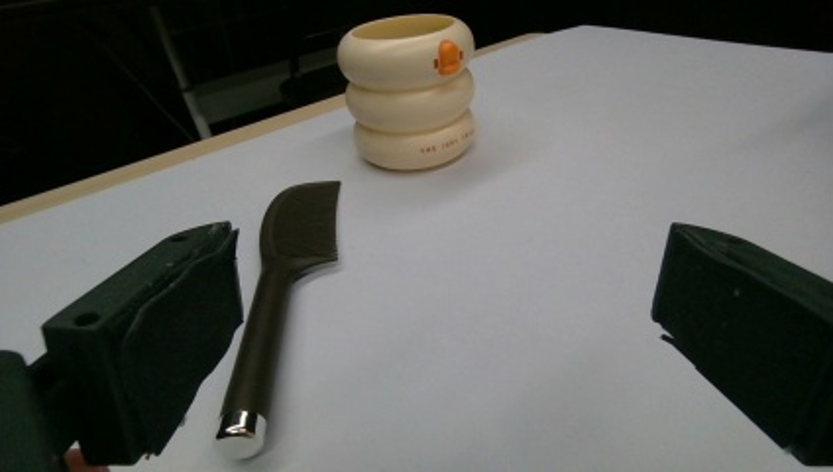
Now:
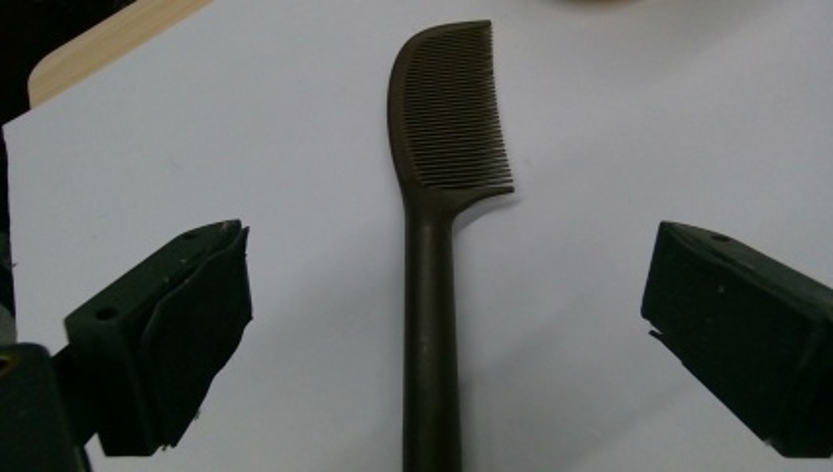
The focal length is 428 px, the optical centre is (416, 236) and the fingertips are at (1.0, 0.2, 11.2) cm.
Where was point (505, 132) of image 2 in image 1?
[338, 234]
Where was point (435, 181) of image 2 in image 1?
[287, 252]
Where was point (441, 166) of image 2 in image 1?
[293, 245]
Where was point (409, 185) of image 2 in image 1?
[268, 257]
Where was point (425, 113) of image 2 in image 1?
[289, 220]
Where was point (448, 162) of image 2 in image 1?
[299, 243]
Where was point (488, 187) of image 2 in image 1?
[323, 257]
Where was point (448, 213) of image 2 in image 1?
[292, 271]
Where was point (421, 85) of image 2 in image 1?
[290, 207]
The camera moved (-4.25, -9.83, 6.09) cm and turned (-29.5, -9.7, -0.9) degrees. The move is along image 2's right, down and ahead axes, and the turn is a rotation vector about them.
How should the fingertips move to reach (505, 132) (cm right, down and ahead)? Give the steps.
Same point in image 1: (338, 234)
Lens distortion: small
With the camera's turn undone = (338, 234) rotated by (29.5, 9.7, 0.9) degrees = (409, -8)
Shift in y = -8 - 132 = -140 px
Pixels from centre = -8 - 236 = -244 px
Depth = (focal length * move down - pixels from centre * move ahead) / shift = (428 * (-9.83) - (-244) * 6.09) / (-140) = (-4207.24 - (-1485.96)) / (-140) = -2721.28 / (-140) = 19.4 cm
Right of the camera = (x - centre x) * depth / focal length = (505 - 416) * 19.4 / 428 = 4.0 cm
Down from the camera = (y - centre y) * depth / focal length = (132 - 236) * 19.4 / 428 = -4.7 cm
Offset = (right, down, depth) - fingertips = (4.0, -4.7, 19.4) - (1.0, 0.2, 11.2) = (3.0, -4.9, 8.2) cm
Between the fingers? no
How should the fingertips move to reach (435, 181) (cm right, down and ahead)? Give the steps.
Same point in image 1: (287, 252)
Lens distortion: small
With the camera's turn undone = (287, 252) rotated by (29.5, 9.7, 0.9) degrees = (355, 16)
Shift in y = 16 - 181 = -165 px
Pixels from centre = 16 - 236 = -220 px
Depth = (focal length * move down - pixels from centre * move ahead) / shift = (428 * (-9.83) - (-220) * 6.09) / (-165) = (-4207.24 - (-1339.8)) / (-165) = -2867.44 / (-165) = 17.4 cm
Right of the camera = (x - centre x) * depth / focal length = (435 - 416) * 17.4 / 428 = 0.8 cm
Down from the camera = (y - centre y) * depth / focal length = (181 - 236) * 17.4 / 428 = -2.2 cm
Offset = (right, down, depth) - fingertips = (0.8, -2.2, 17.4) - (1.0, 0.2, 11.2) = (-0.2, -2.4, 6.2) cm
Between the fingers? no
